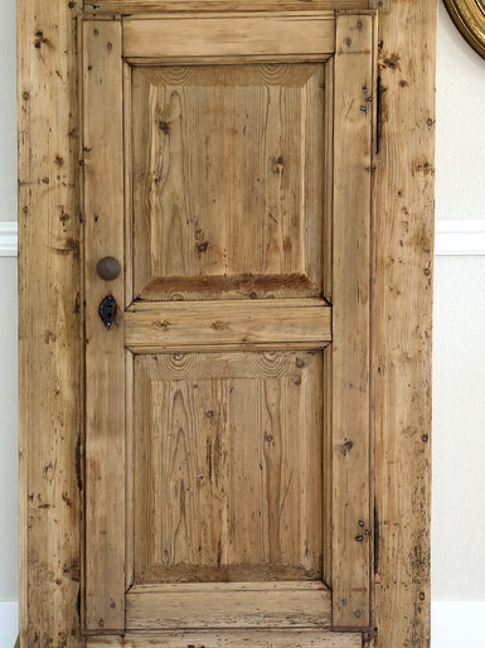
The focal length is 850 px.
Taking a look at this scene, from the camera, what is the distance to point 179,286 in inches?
61.2

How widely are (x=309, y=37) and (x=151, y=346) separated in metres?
0.62

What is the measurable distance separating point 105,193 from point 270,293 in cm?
35

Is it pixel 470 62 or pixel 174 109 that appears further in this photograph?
pixel 470 62

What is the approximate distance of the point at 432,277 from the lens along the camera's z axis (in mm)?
1544

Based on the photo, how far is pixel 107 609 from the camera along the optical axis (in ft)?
5.13

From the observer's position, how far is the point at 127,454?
5.14 feet

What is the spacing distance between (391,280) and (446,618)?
35.8 inches

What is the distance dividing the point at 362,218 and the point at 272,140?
21cm

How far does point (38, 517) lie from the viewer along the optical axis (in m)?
1.57

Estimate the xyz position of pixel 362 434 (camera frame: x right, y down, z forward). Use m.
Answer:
(0.22, 0.20, 1.56)

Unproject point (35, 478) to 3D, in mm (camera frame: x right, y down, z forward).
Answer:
(-383, 286, 1564)

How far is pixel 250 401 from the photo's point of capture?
5.15ft

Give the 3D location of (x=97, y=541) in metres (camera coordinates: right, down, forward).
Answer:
(-0.27, 0.40, 1.56)

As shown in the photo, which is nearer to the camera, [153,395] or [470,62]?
[153,395]

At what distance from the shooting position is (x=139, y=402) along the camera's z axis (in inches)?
61.8

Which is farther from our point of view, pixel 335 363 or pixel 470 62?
pixel 470 62

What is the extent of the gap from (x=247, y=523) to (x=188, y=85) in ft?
2.66

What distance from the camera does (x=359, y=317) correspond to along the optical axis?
1550 millimetres

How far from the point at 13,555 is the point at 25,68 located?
3.64 ft

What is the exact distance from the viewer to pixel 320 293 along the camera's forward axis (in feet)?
5.13
